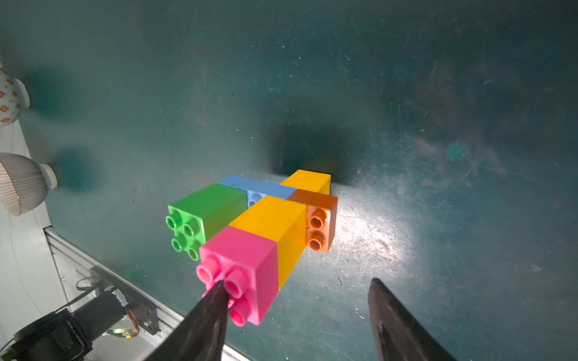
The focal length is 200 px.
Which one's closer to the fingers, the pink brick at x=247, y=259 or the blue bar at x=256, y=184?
pink brick
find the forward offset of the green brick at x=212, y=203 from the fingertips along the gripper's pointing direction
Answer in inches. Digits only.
1.7
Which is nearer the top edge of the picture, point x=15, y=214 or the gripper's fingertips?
point x=15, y=214
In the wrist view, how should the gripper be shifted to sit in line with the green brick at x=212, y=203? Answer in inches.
left by 2.0 and up by 0.7
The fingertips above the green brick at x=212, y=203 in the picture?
no
